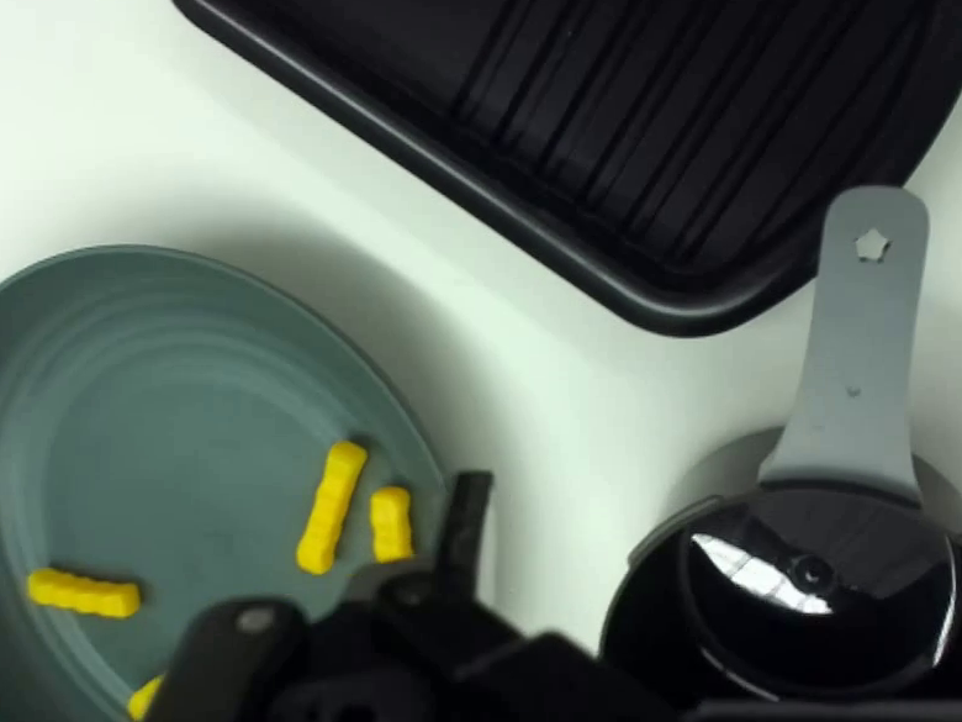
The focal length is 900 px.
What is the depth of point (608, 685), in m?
0.091
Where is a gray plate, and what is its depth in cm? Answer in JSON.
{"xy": [146, 394], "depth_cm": 37.3}
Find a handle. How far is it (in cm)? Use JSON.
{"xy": [847, 431], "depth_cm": 22.8}
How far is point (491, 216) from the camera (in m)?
0.287
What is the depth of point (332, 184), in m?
0.334
